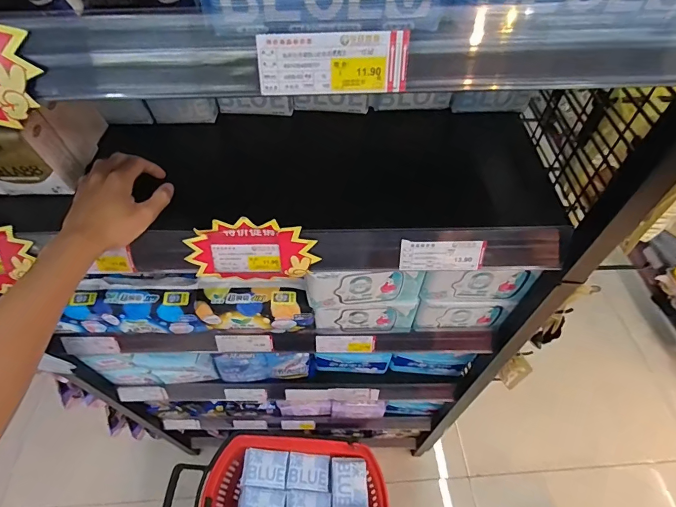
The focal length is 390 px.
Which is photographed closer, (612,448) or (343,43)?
(343,43)

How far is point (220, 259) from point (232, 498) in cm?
98.6

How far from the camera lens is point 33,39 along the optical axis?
10.22 inches

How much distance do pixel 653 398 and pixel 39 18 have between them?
202.1 cm

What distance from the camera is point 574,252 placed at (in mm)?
441

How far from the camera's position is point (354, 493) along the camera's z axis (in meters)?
0.99

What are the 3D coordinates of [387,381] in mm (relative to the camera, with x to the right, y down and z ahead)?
(107, 284, 869)

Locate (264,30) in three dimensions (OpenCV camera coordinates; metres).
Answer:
(-0.052, -0.155, 0.268)

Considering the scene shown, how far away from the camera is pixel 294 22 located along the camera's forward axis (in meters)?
0.27

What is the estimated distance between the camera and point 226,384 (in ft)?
2.75

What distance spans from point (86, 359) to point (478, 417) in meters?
1.79

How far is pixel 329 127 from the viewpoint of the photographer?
0.65 m

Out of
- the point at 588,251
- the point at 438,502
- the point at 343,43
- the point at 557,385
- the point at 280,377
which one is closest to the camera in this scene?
the point at 343,43

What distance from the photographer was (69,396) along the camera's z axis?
902mm

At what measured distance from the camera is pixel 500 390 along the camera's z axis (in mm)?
1920

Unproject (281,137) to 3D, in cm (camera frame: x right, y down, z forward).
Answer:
(-9.5, -19.2, 64.0)

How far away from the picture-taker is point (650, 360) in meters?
1.55

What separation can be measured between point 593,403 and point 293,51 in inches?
77.44

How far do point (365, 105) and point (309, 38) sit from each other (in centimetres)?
33.8

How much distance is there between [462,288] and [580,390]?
158.4 cm

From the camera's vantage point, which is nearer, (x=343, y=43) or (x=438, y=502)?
(x=343, y=43)

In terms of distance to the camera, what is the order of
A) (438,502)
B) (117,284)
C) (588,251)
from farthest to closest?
(438,502) > (117,284) > (588,251)

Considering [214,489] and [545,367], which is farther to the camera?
[545,367]
